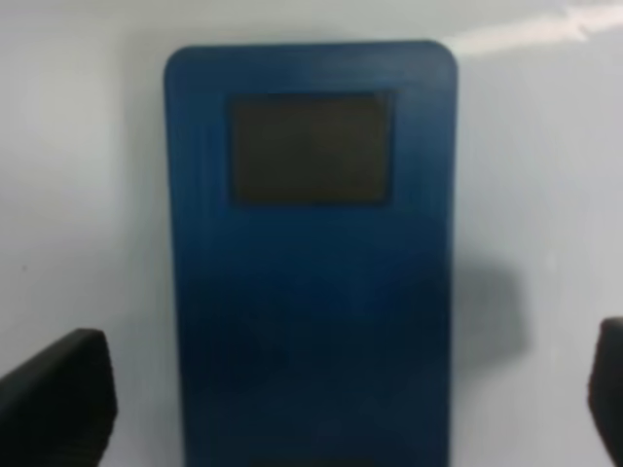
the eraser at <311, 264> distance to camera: 0.142 m
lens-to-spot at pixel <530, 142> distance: 0.154 m
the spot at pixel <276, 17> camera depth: 0.151 m
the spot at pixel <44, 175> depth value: 0.156 m
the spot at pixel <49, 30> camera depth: 0.153 m
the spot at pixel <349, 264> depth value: 0.142 m
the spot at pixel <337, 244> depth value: 0.141 m
